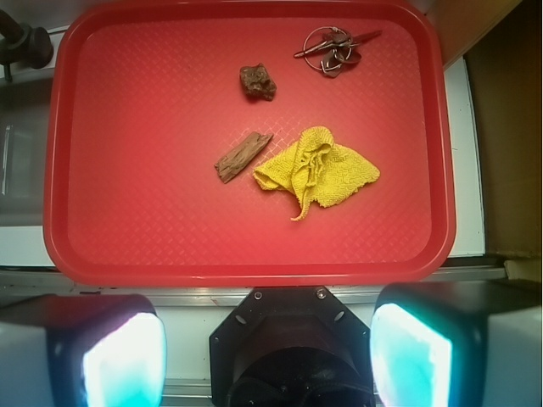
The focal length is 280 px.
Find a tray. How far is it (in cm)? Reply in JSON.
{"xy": [127, 212], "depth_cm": 28.1}
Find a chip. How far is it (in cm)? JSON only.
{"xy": [241, 155], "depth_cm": 27.2}
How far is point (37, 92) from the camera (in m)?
0.303
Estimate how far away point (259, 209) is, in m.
0.280
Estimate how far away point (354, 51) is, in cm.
28.9
